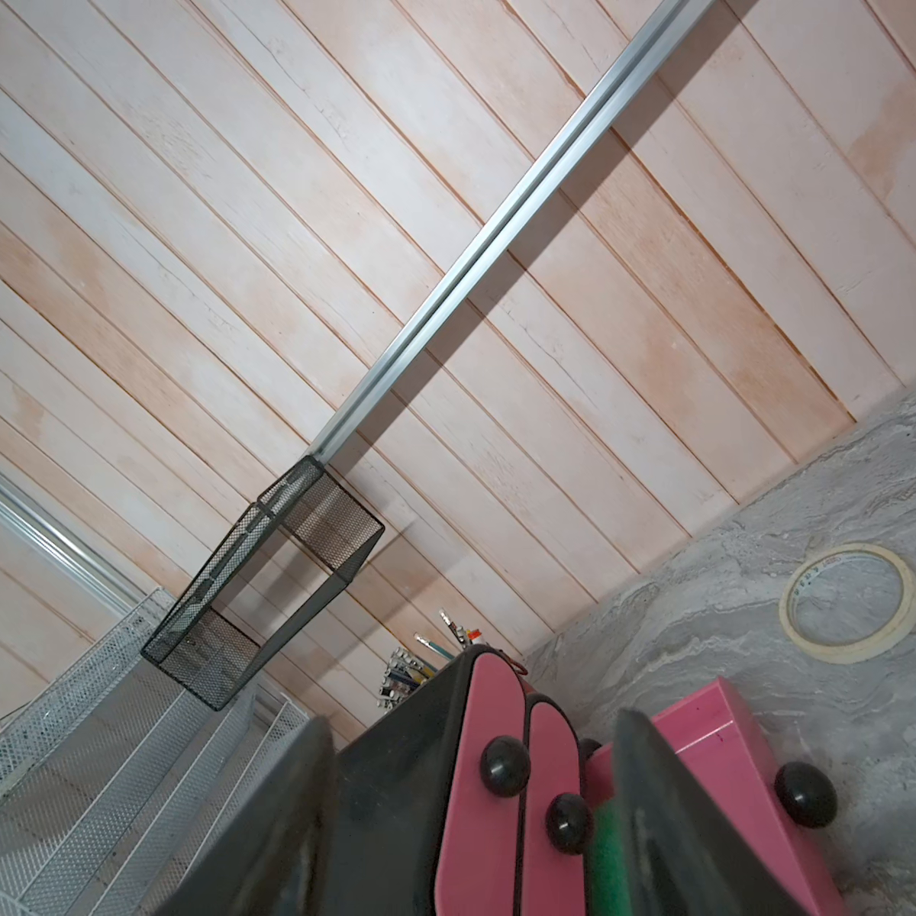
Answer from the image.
Q1. Lateral offset, tool tip to the green strip?
A1. right 8.2 cm

Q2. Lateral offset, tool tip to the black knob?
A2. right 1.3 cm

Q3. From the gripper's perspective, how far above or below its aim is the green strip?
A3. down 28.9 cm

Q4. What's the range from the camera to the black knob?
A4. 30.6 cm

Q5. If the hand keeps moving straight where it points, how far until the fingertips are level with the green strip?
A5. 13.1 cm

